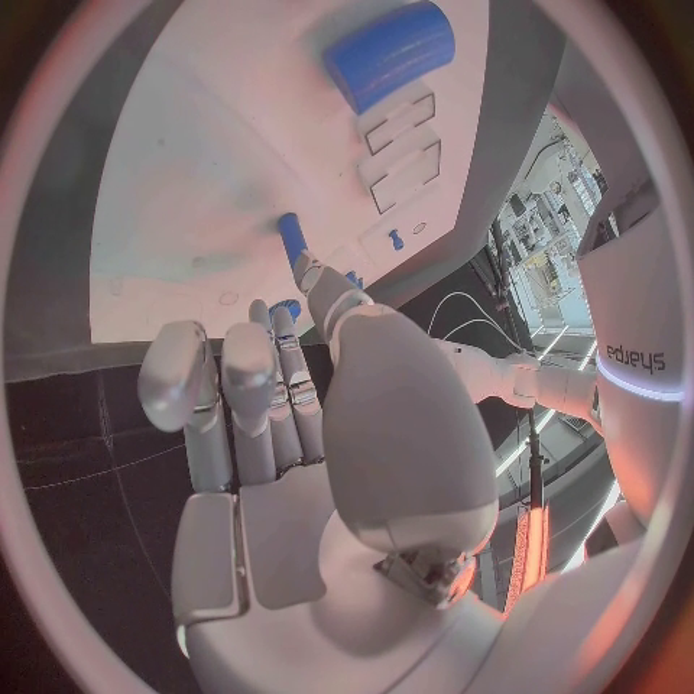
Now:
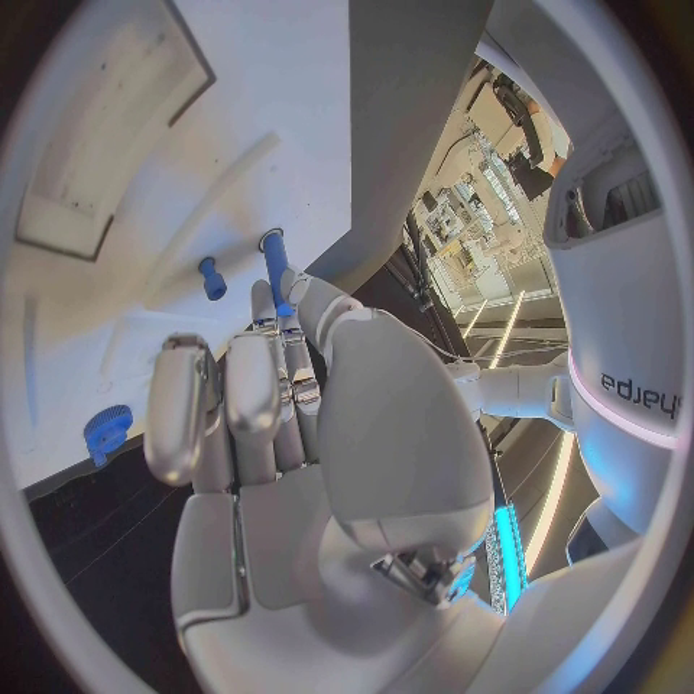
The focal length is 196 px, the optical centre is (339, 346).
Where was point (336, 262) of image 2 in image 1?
[439, 249]
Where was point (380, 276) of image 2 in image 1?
[466, 271]
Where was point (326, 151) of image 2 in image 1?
[453, 188]
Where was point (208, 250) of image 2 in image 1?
[395, 225]
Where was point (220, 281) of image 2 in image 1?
[401, 241]
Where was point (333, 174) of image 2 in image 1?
[453, 198]
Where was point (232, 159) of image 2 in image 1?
[421, 190]
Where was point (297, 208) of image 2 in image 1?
[433, 214]
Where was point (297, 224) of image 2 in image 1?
[430, 222]
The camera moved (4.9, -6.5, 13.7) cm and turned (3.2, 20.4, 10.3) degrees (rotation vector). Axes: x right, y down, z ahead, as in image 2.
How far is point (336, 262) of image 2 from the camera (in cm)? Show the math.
Match in image 1: (439, 249)
Lens distortion: too large to triangulate
Depth ≈ 30.9 cm
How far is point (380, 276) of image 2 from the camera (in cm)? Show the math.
Match in image 1: (466, 271)
Lens distortion: too large to triangulate
Depth ≈ 67.7 cm
